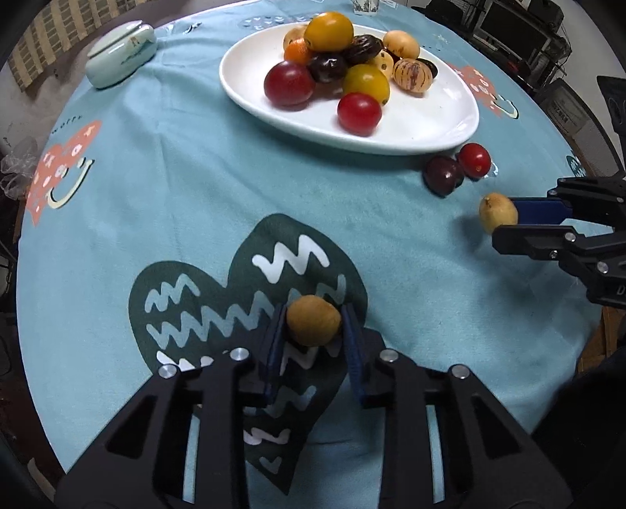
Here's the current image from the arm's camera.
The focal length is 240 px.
[request] How much jaw opening does the small tan fruit at [313, 322] require? Answer in a sentence.
[reply] The small tan fruit at [313, 322] is approximately 2.6 centimetres in width.
[request] What's the camera's distance to the white plate at [438, 121]? Answer in a sentence.
[reply] The range from the camera to the white plate at [438, 121] is 18.4 centimetres.
[request] Please give distance of the small tan fruit at [313, 322] from the blue patterned cloth at [200, 216]. Answer in a sentence.
[reply] Going straight from the small tan fruit at [313, 322] to the blue patterned cloth at [200, 216] covers 9.5 centimetres.
[request] nearer the camera? the blue patterned cloth at [200, 216] or the small tan fruit at [313, 322]
Answer in a sentence.
[reply] Of the small tan fruit at [313, 322] and the blue patterned cloth at [200, 216], the one nearer the lens is the small tan fruit.
